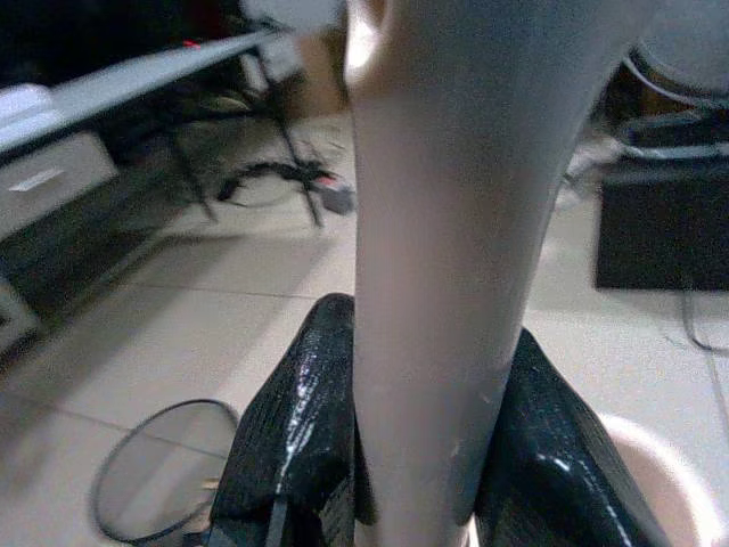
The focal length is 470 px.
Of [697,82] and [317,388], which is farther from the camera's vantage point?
[697,82]

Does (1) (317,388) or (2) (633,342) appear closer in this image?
(1) (317,388)

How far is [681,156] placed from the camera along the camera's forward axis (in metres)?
0.906

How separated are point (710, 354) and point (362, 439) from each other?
3.388ft

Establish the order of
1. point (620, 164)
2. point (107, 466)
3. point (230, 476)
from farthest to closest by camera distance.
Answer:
point (620, 164) → point (107, 466) → point (230, 476)

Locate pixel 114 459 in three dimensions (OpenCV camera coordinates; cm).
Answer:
(-40.7, 29.5, 75.0)

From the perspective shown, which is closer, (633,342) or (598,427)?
(598,427)

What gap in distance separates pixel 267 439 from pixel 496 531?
1.29 inches

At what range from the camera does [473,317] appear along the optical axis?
53 mm

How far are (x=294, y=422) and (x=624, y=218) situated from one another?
41.66 inches

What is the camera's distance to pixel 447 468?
0.062m

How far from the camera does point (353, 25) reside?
5.4 centimetres

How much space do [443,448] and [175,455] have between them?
0.874m

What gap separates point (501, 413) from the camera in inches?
2.41

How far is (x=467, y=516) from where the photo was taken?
69 millimetres

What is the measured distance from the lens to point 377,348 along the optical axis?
2.26 inches

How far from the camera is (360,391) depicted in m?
0.062

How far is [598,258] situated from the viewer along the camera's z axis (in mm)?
1027

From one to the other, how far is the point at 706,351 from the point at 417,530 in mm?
1027

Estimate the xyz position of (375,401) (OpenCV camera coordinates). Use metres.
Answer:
(0.001, 0.016, 0.060)

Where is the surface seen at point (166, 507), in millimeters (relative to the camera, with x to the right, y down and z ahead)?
(-339, 392, 790)

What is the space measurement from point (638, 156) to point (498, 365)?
3.523 feet

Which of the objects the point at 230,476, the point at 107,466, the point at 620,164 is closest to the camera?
the point at 230,476
